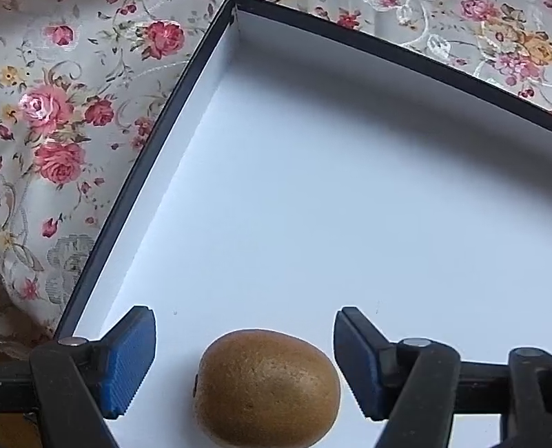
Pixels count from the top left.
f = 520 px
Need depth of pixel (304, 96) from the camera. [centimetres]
25.3 cm
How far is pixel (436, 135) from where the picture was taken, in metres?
0.247 m
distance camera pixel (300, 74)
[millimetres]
254 mm
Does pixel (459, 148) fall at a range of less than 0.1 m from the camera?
no
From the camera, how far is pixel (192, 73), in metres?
0.221 m
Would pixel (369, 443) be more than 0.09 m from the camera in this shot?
yes
